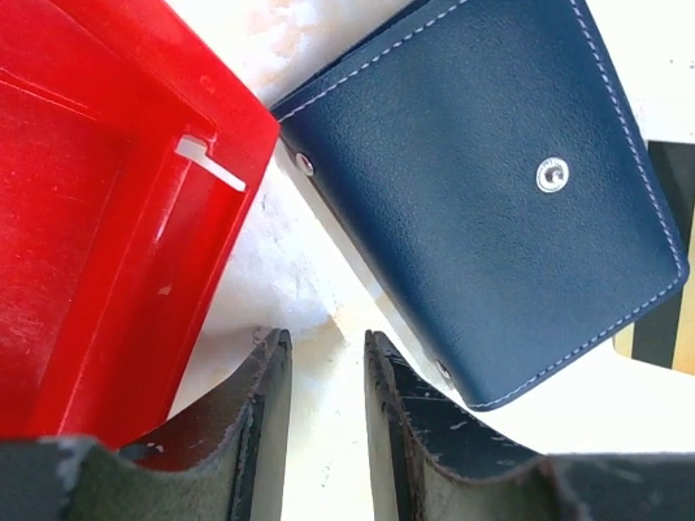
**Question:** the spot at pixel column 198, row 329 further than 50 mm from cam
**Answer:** yep

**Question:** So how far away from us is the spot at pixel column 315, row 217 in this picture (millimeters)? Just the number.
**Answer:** 153

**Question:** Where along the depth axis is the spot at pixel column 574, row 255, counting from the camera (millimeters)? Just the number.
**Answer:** 149

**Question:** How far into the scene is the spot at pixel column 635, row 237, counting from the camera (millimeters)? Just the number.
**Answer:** 151

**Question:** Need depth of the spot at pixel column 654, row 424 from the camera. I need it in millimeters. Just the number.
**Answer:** 217

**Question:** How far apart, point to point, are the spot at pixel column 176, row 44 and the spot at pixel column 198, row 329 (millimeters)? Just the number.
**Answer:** 56

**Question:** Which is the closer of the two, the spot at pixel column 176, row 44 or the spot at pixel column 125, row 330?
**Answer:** spot at pixel column 176, row 44

